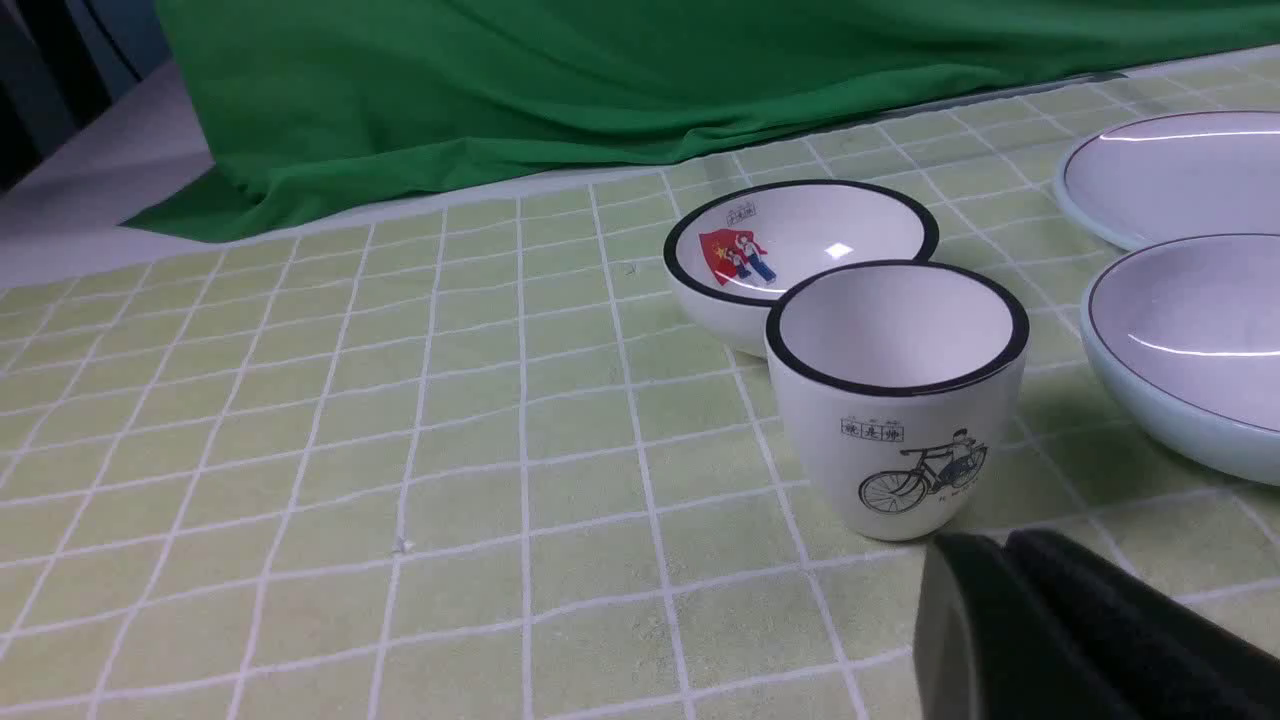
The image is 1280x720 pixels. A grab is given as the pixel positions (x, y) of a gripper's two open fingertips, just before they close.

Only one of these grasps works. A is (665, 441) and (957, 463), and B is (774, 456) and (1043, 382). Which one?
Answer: B

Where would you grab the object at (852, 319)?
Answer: [[751, 394], [1042, 400]]

